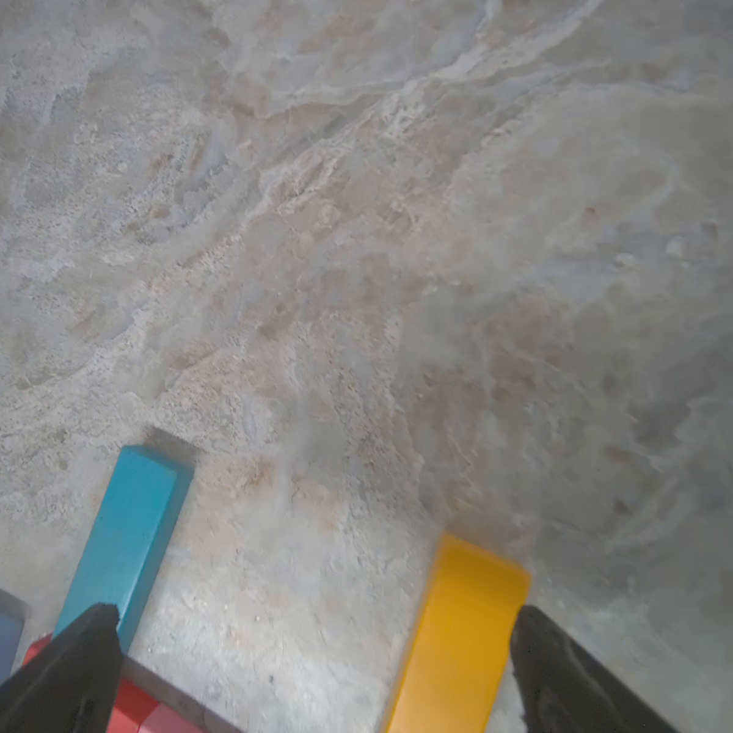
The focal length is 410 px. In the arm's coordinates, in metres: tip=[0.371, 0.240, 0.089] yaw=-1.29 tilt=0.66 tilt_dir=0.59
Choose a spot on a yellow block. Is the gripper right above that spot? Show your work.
Yellow block: at (476, 594)
Spot straight below the gripper: (355, 553)
Offset right in the image ≈ 0.043 m
Offset up in the image ≈ -0.008 m
Image right, in the arm's axes = (cos(yaw), sin(yaw)) = (cos(-1.29), sin(-1.29)) = (0.277, -0.961)
Image up, in the arm's axes = (-sin(yaw), cos(yaw)) = (0.961, 0.277)
Move = offset right * image right + offset up * image up = 0.043 * (0.277, -0.961) + (-0.008) * (0.961, 0.277) = (0.004, -0.044) m
Goal = tip + move = (0.371, 0.240) + (0.004, -0.044) = (0.375, 0.196) m
Length of the move = sqrt(0.004^2 + (-0.044)^2) = 0.044 m
Lined up (within 0.02 m)? 0.044 >= 0.02, so no
